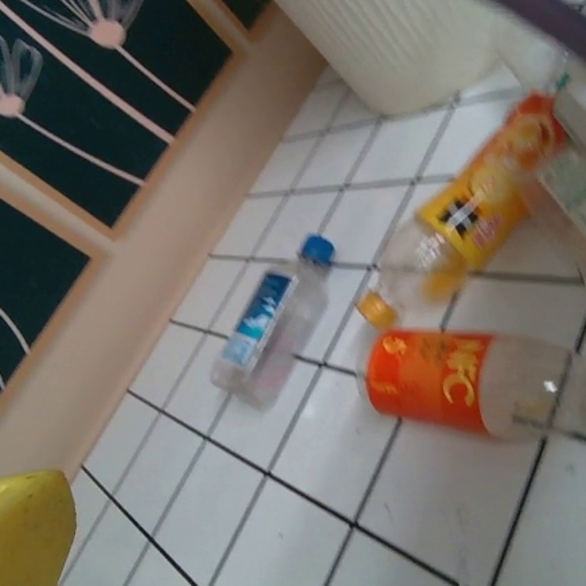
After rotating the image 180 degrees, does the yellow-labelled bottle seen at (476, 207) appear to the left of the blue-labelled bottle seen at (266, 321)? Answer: yes
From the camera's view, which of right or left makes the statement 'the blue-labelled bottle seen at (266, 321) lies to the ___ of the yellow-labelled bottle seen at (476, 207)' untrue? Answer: right
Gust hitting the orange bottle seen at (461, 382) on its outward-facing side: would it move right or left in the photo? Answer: left
